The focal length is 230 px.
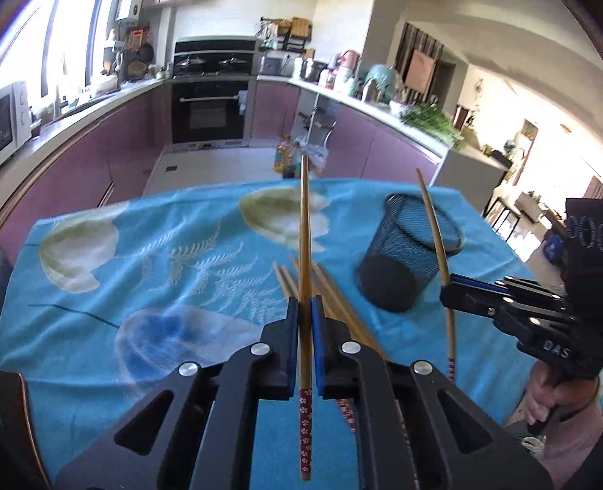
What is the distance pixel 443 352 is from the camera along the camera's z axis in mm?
200

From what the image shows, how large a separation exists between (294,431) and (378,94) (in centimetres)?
158.4

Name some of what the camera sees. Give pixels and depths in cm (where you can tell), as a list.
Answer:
- oven (209, 109): 188.4 cm
- blue flowered tablecloth (148, 264): 21.4 cm
- black mesh cup (407, 260)

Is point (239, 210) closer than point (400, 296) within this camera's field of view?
No

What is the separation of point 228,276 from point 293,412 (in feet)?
0.481

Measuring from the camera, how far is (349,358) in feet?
0.229

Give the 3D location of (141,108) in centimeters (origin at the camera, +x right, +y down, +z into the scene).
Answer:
(-112.6, -95.6, 113.9)

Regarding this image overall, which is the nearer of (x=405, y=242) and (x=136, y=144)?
(x=405, y=242)

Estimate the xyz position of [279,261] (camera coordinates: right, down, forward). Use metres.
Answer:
(-0.025, 0.018, 0.261)

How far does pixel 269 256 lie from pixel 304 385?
0.575ft

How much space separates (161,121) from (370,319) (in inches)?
95.18

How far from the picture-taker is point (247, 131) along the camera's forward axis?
2.203 metres

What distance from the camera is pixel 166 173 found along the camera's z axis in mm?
1735

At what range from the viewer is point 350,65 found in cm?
139.7

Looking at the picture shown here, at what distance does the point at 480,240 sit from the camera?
0.381m

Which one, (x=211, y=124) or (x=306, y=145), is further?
(x=211, y=124)

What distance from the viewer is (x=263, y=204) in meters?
0.315

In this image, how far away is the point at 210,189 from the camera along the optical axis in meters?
0.310
